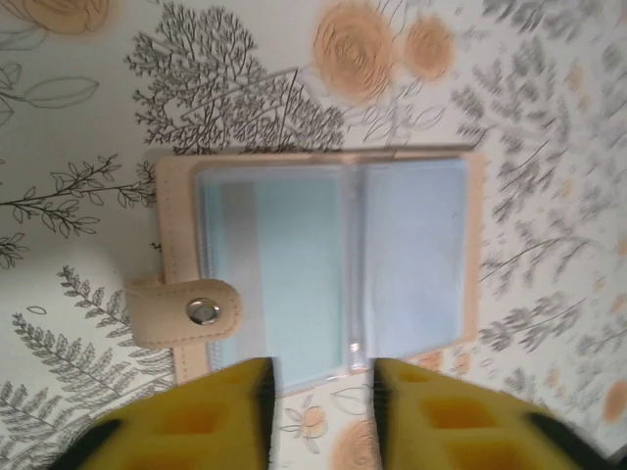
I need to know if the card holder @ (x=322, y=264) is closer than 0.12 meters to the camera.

no

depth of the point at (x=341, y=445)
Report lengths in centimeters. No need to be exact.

About 19 centimeters from the camera.

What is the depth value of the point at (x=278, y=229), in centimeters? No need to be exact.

15 centimeters or so.

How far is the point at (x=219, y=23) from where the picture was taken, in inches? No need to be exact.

Somewhere near 5 inches.

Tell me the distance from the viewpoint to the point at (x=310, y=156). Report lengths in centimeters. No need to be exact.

The depth is 16 centimeters.

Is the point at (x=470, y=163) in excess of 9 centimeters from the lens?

yes

